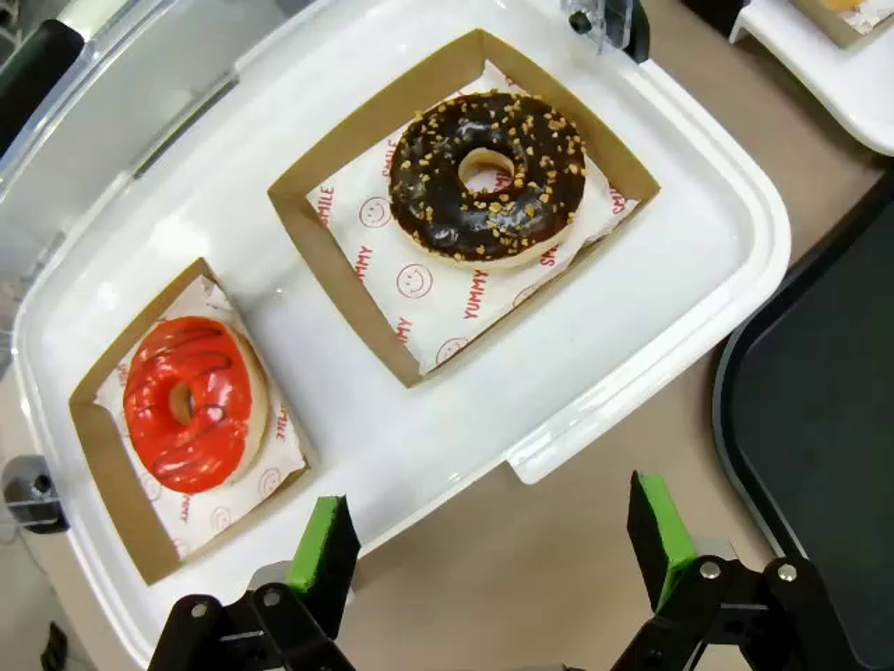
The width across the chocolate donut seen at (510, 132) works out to 0.088 m.
